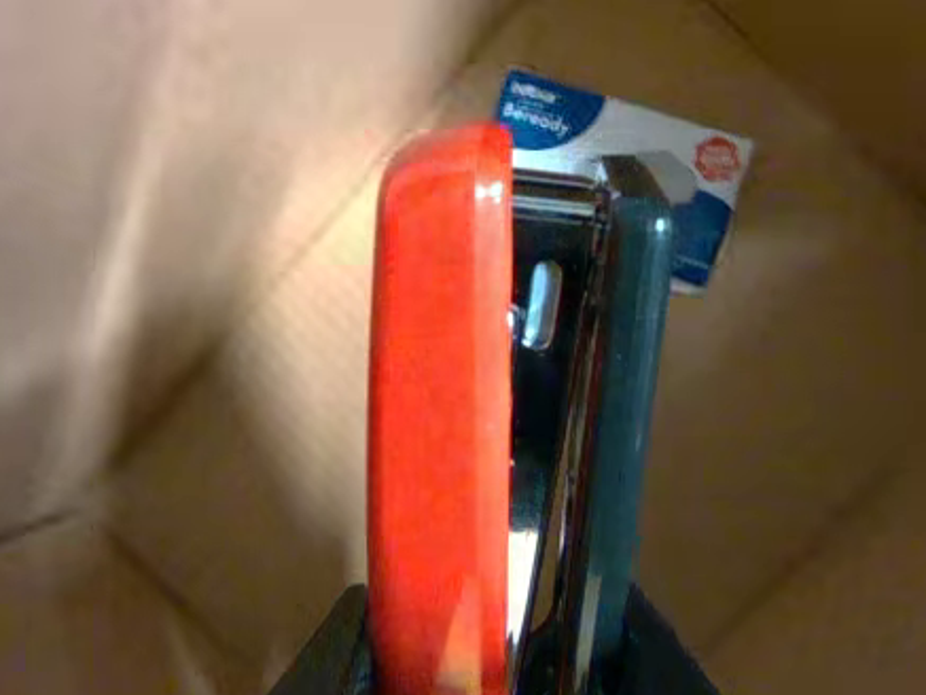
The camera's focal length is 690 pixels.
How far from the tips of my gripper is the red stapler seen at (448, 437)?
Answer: About 0.045 m.
